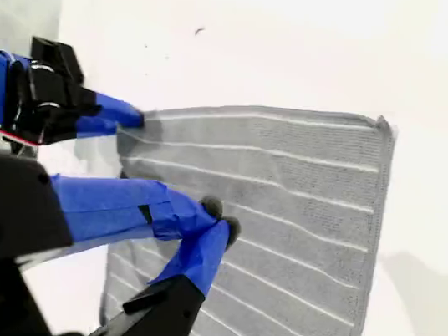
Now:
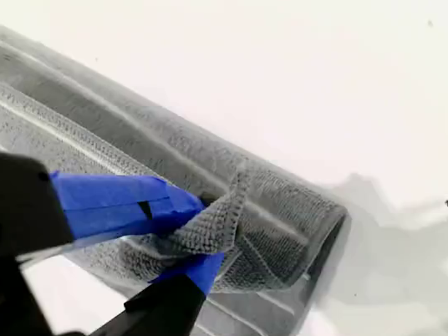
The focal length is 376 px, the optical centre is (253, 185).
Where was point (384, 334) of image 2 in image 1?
out of view
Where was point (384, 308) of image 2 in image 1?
out of view
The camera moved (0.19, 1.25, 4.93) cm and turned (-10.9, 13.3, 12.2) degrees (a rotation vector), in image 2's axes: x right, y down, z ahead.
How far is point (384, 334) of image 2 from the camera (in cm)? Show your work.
Match in image 1: out of view, so can't triangulate
Depth by eye ≈ 20.6 cm
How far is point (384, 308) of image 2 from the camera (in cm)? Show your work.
Match in image 1: out of view, so can't triangulate
Depth by eye ≈ 20.1 cm
